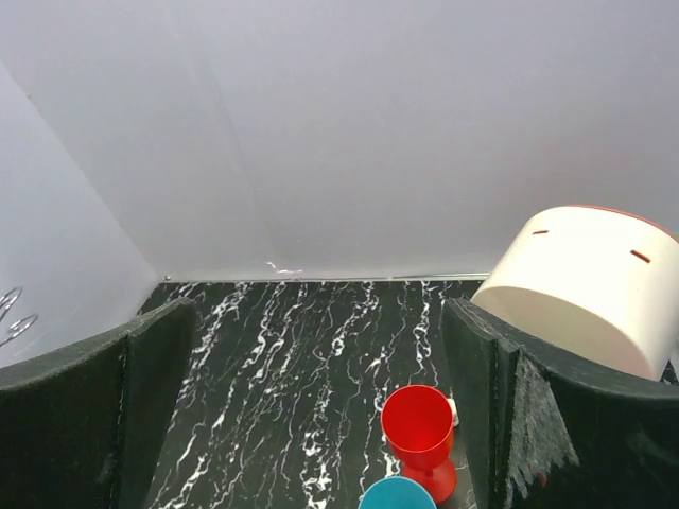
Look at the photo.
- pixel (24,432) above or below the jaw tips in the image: below
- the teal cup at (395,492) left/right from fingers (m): right by 0.066
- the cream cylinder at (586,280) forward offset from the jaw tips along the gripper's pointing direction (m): 0.186
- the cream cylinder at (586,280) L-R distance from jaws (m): right by 0.284
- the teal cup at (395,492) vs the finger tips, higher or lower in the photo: lower
